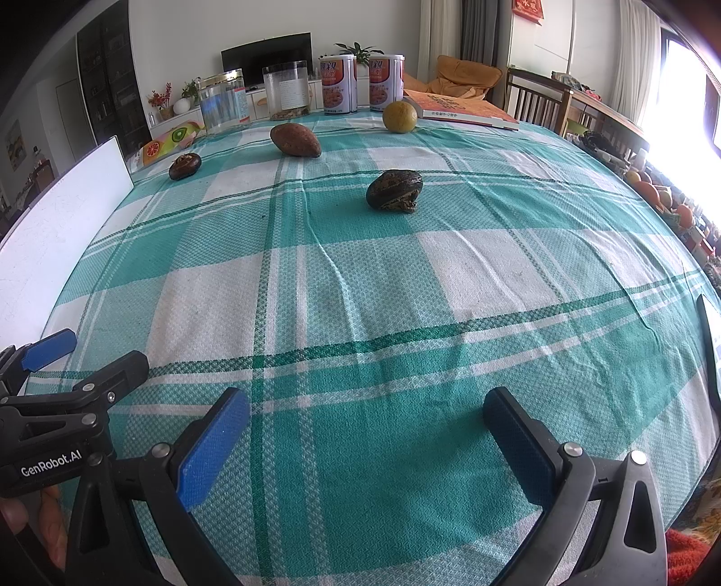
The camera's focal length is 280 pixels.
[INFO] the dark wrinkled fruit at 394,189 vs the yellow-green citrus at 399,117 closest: The dark wrinkled fruit.
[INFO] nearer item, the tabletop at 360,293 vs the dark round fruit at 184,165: The tabletop.
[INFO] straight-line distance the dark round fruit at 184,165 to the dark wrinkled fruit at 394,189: 28.2 cm.
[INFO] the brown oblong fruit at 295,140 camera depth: 25.5 cm.
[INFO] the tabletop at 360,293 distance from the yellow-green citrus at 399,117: 29.6 cm.
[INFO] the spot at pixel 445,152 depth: 28.0 cm.
